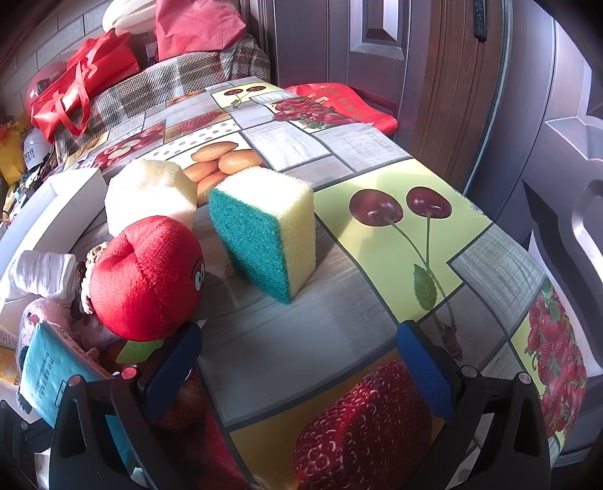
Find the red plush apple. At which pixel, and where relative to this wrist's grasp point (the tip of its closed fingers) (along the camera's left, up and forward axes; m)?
(147, 279), offset (0.062, 0.027, -0.050)

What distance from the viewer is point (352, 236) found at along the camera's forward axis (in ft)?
0.478

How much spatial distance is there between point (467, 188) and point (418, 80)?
0.274 metres

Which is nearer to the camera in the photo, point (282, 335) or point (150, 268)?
point (150, 268)

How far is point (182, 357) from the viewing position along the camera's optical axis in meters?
0.083

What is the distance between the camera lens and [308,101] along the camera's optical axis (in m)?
0.301

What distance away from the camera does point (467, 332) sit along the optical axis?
0.332ft

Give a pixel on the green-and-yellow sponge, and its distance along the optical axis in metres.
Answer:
(264, 238), 0.089 metres

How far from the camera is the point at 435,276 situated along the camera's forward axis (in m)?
0.124

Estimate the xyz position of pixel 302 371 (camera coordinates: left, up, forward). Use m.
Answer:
(-0.002, -0.055, 0.101)

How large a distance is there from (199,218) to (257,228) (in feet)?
0.329

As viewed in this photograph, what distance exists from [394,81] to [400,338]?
570mm

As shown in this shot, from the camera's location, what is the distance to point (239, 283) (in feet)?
0.427

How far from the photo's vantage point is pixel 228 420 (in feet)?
0.282

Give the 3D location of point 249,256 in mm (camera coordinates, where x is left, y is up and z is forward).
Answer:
(23, 0, 106)

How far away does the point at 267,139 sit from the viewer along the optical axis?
229 millimetres

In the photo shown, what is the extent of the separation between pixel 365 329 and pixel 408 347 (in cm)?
2.6

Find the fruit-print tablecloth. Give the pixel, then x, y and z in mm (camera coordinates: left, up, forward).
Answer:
(396, 241), at (-63, 9, 141)

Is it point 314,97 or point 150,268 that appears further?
point 314,97

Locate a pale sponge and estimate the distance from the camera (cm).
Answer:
(151, 196), 10.3 cm

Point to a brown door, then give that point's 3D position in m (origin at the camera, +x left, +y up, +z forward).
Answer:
(452, 94), at (-0.203, 0.212, 0.199)

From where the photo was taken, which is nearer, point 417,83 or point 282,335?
point 282,335
